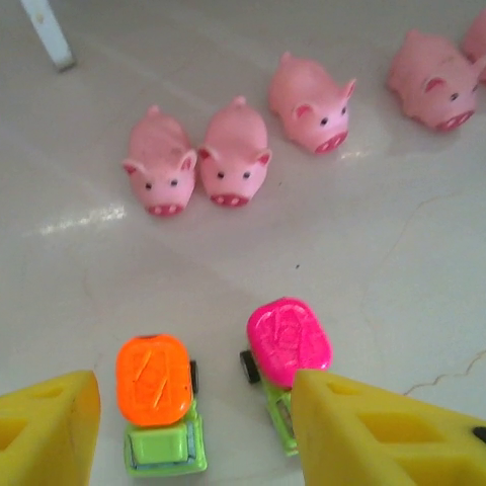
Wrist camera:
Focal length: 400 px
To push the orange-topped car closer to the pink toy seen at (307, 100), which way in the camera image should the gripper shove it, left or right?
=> right
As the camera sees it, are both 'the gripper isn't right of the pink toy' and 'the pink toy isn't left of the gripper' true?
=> yes
